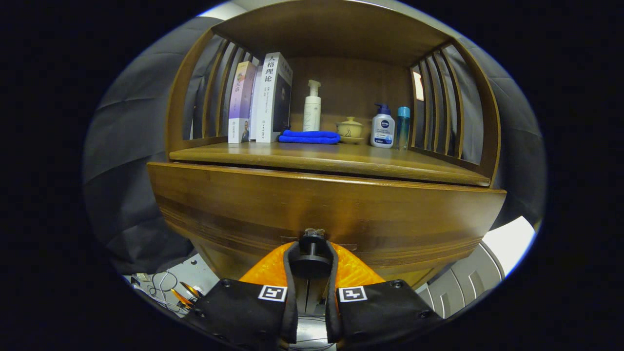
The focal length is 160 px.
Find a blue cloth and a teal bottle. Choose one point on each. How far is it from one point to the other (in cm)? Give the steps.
Blue cloth: at (309, 135), depth ≈ 33.0 cm
Teal bottle: at (403, 127), depth ≈ 35.7 cm
Gap in the image plane ≈ 25.2 cm
Depth gap = 35.7 - 33.0 = 2.7 cm
Straight-line distance = sqrt(gap in the image plane^2 + depth gap^2) = sqrt(25.2^2 + 2.7^2) = 25.3 cm
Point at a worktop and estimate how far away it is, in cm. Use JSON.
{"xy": [331, 161], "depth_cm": 15.9}
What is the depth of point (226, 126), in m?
0.327
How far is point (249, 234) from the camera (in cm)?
16.1
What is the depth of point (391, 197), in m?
0.138
